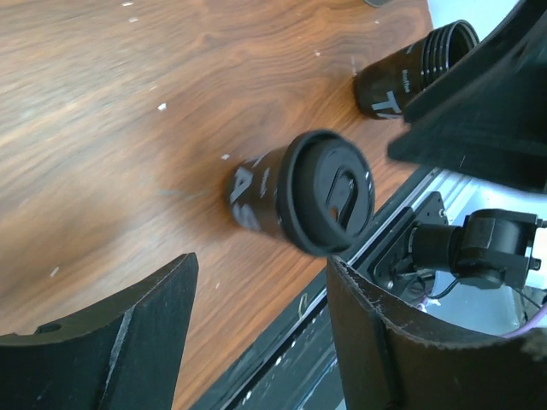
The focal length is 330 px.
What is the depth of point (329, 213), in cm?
20.4
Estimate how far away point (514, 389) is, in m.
0.038
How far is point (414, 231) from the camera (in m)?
0.459
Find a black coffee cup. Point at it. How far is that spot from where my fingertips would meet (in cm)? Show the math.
Where the fingertips would meet: pixel (260, 262), depth ~ 14.8 cm
Black coffee cup: pixel (304, 194), depth ~ 20.0 cm
Forward = object depth - fingertip depth = 20.0 - 14.8 = 5.2 cm
Right of the fingertips ~ 2.4 cm
Down from the fingertips ~ -3.2 cm
Total distance = sqrt(forward**2 + right**2 + down**2) = sqrt(5.2**2 + 2.4**2 + (-3.2)**2) = 6.6 cm
